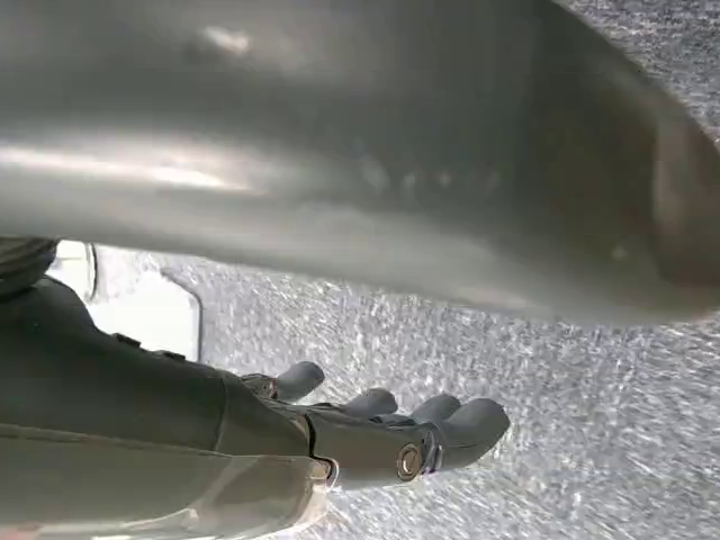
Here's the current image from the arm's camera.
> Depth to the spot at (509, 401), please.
26.2 inches
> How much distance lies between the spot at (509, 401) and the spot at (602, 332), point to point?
6.6 inches
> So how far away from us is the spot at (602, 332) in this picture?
22.4 inches
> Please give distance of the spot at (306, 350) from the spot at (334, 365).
3.0 inches
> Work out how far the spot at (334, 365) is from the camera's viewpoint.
35.0 inches
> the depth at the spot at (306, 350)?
37.0 inches
